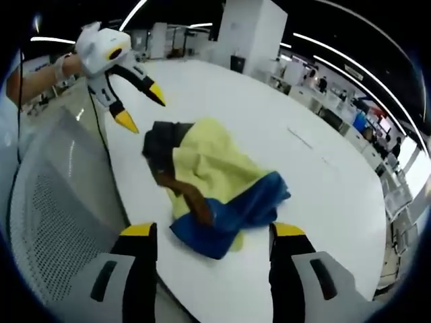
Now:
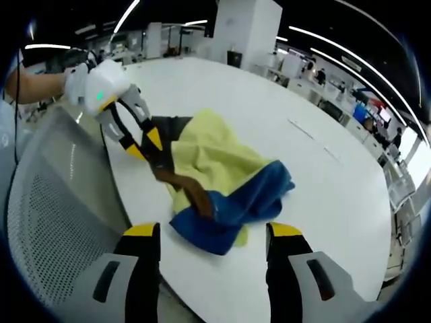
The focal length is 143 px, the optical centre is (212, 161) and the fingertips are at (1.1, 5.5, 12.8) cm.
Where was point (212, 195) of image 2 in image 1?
[211, 202]
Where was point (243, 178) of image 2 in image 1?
[241, 187]
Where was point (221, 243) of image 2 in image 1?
[218, 249]
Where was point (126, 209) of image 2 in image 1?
[126, 210]
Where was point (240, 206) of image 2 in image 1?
[237, 214]
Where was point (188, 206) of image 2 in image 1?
[187, 212]
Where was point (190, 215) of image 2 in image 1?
[190, 221]
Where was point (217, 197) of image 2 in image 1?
[216, 204]
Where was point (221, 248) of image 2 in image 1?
[218, 253]
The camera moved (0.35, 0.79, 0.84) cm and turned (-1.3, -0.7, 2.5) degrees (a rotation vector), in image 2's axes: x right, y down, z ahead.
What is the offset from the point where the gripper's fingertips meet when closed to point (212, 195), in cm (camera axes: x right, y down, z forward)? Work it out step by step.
In image 1: (211, 202)
Lens distortion: small
Corrected for the turn = (211, 202) rotated by (1.3, 0.7, -2.5) degrees = (214, 198)
Parallax in y = 198 - 195 = 3 px, too small to triangulate
Estimated depth ≈ 18.7 cm
Right of the camera = (x - centre x) * depth / focal length = (212 - 212) * 18.7 / 143 = 0.0 cm
Down from the camera = (y - centre y) * depth / focal length = (195 - 161) * 18.7 / 143 = 4.4 cm
Offset = (right, down, depth) - fingertips = (0.0, 4.4, 18.7) - (1.1, 5.5, 12.8) = (-1.1, -1.1, 5.9) cm
Would the fingertips close on that exact spot? no
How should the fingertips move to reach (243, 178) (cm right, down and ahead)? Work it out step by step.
In image 1: (241, 187)
Lens distortion: small
Corrected for the turn = (241, 187) rotated by (1.3, 0.7, -2.5) degrees = (244, 182)
Parallax in y = 182 - 178 = 4 px, too small to triangulate
Estimated depth ≈ 21.3 cm
Right of the camera = (x - centre x) * depth / focal length = (243 - 212) * 21.3 / 143 = 4.6 cm
Down from the camera = (y - centre y) * depth / focal length = (178 - 161) * 21.3 / 143 = 2.5 cm
Offset = (right, down, depth) - fingertips = (4.6, 2.5, 21.3) - (1.1, 5.5, 12.8) = (3.5, -3.0, 8.5) cm
Would the fingertips close on that exact spot? no
